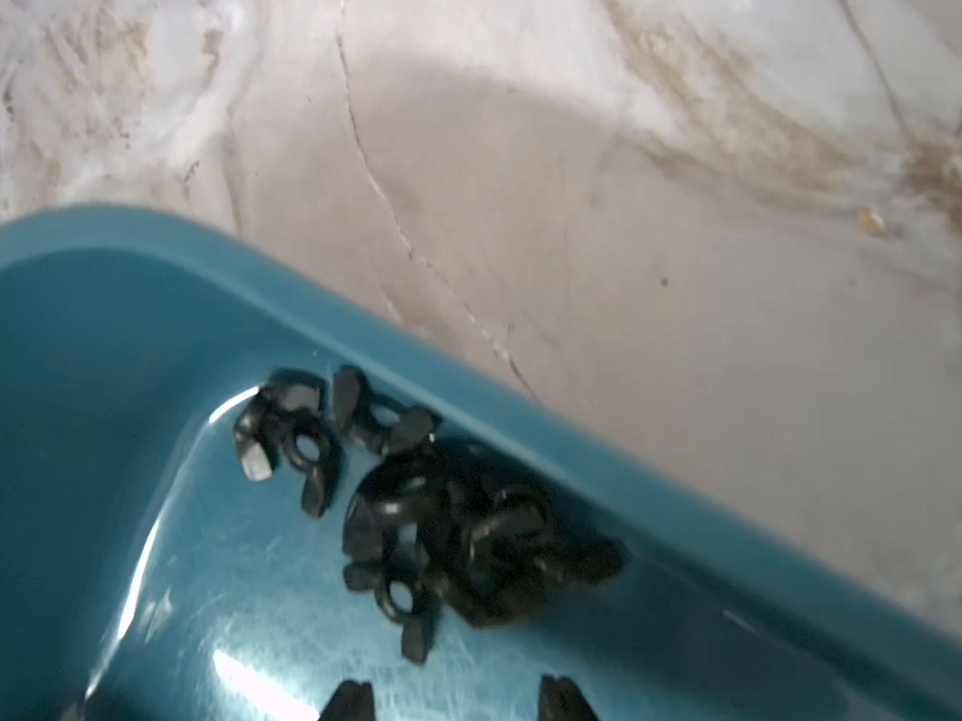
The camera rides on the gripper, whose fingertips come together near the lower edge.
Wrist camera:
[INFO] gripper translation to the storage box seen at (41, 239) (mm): left: 62, up: 73, forward: 16
